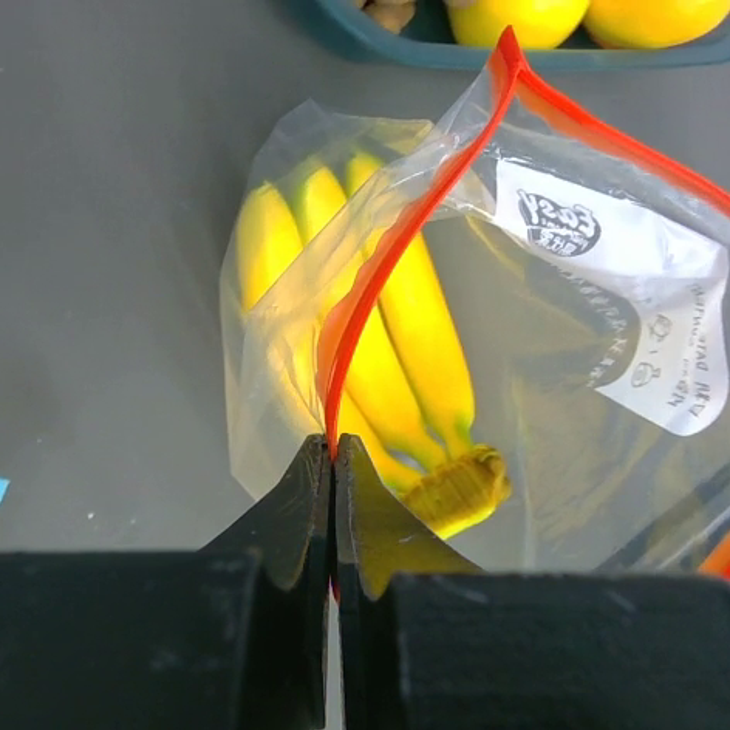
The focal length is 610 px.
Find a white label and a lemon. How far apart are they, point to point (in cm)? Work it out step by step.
White label: at (602, 238), depth ≈ 15.1 cm
Lemon: at (625, 23), depth ≈ 34.0 cm
Difference across the image ≈ 19.3 cm
Depth difference = 34.0 - 15.1 = 18.9 cm
Total distance = √(difference across the image² + depth difference²) = √(19.3² + 18.9²) = 27.0 cm
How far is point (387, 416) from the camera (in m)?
0.217
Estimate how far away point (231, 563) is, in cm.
3.6
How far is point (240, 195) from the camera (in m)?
0.325
